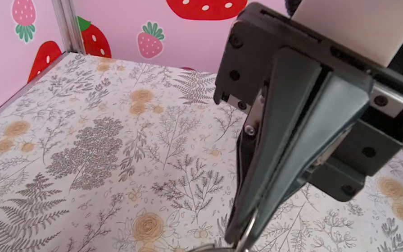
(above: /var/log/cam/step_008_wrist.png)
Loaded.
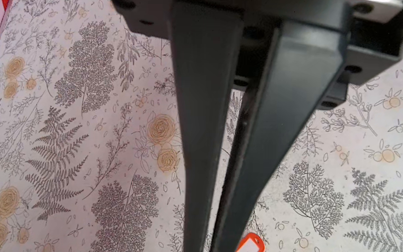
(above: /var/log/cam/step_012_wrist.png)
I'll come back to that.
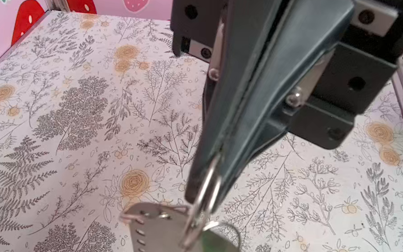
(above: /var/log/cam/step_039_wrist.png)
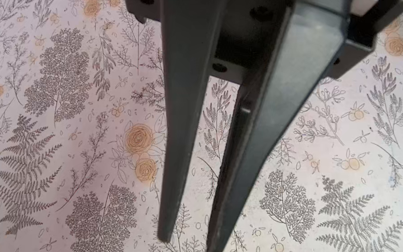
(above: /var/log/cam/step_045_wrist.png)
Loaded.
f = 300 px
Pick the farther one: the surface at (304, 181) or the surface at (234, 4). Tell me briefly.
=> Probably the surface at (304, 181).
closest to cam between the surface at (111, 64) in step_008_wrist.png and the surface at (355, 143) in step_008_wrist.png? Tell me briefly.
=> The surface at (355, 143) in step_008_wrist.png is nearer.
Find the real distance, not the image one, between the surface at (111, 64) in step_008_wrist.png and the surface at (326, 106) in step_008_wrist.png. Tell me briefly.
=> Best guess: 24.7 inches.
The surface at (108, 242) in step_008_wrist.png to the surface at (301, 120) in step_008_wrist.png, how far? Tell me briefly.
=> Roughly 12.7 inches.
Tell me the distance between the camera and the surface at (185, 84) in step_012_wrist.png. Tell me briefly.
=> I'd estimate 3.4 inches.
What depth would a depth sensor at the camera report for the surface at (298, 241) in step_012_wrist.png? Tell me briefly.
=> Maybe 12.2 inches.
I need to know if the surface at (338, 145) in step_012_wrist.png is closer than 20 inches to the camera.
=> Yes.
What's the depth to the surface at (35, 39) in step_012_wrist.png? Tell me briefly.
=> Maybe 20.8 inches.
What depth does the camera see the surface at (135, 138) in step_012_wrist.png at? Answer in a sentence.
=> The camera is 15.9 inches from the surface at (135, 138) in step_012_wrist.png.
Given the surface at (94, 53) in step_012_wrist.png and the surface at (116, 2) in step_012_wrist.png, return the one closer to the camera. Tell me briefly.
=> I'd say the surface at (116, 2) in step_012_wrist.png.
